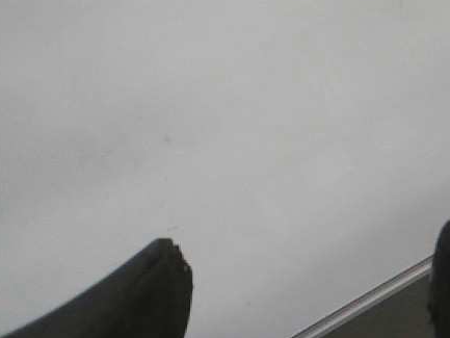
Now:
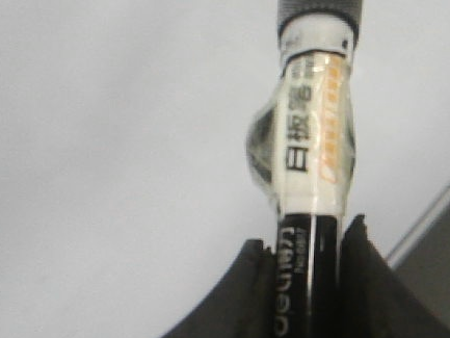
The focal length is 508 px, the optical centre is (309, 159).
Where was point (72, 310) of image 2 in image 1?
[162, 191]
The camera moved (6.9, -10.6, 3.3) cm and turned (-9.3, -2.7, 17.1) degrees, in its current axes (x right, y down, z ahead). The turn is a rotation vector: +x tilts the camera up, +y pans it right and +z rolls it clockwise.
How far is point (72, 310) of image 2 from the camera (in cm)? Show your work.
Same point in image 1: (162, 191)
Lens distortion: small
Corrected for the turn = (162, 191) rotated by (9.3, 2.7, -17.1) degrees = (191, 147)
Disparity in y = 147 - 310 = -163 px
Pixels from centre = 147 - 159 = -12 px
Depth = (focal length * move down - pixels from centre * move ahead) / disparity = (508 * (-10.6) - (-12) * 3.3) / (-163) = (-5384.8 - (-39.6)) / (-163) = -5345.2 / (-163) = 32.8 cm
